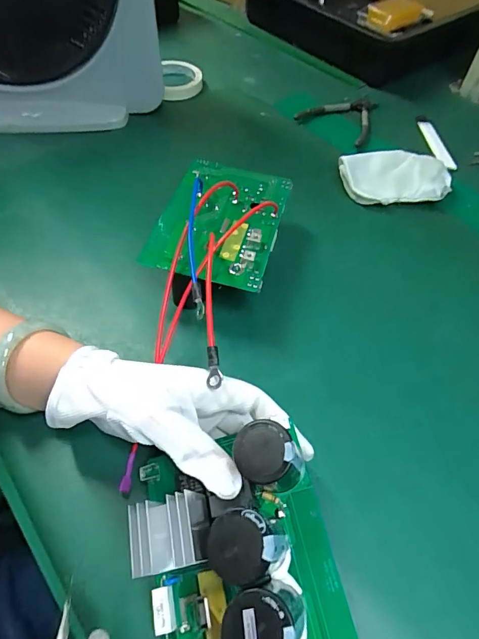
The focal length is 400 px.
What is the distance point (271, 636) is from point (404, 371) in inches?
9.63

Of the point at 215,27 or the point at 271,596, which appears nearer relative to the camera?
the point at 271,596

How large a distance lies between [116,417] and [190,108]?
20.74 inches

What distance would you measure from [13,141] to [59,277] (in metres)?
0.233

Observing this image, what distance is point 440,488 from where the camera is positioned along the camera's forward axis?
30.5cm

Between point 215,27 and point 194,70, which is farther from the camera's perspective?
point 215,27

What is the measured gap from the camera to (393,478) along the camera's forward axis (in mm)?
309

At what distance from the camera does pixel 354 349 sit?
1.202 feet

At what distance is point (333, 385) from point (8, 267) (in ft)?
1.225

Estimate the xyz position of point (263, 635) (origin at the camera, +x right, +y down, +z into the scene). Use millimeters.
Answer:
(11, 144, 182)

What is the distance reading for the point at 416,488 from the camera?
30.5cm

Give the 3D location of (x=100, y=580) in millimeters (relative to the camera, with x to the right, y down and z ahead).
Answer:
(-90, 170, 262)

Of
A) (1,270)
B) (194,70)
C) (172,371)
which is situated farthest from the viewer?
(194,70)

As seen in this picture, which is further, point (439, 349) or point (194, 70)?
point (194, 70)

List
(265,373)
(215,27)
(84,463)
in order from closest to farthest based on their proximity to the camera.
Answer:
(84,463) → (265,373) → (215,27)

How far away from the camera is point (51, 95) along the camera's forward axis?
0.537 meters

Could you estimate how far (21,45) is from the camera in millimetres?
515

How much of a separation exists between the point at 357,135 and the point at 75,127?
40.0cm

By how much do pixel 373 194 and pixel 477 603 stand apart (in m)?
0.401

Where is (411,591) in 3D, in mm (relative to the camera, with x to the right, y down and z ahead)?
(118, 187, 272)

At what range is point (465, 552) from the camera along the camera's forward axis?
280 millimetres

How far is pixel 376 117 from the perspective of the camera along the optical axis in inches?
23.95

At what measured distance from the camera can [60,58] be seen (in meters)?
0.539
